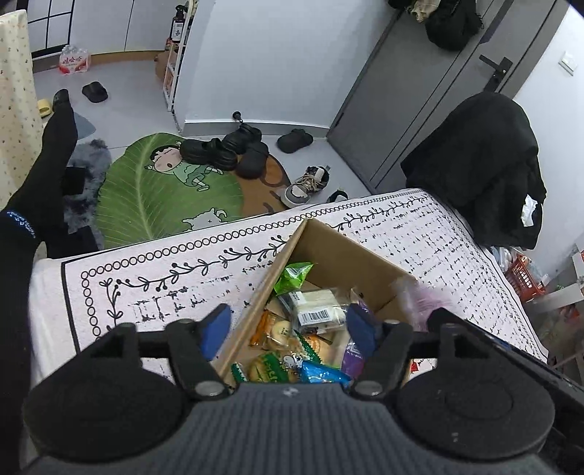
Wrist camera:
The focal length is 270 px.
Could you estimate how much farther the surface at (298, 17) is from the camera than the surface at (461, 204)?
approximately 29.0 cm
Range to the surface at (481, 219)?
approximately 55.8 cm
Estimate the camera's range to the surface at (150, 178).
approximately 92.6 cm
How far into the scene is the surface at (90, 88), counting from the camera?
approximately 104.3 cm
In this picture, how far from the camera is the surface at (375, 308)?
approximately 34.2 cm
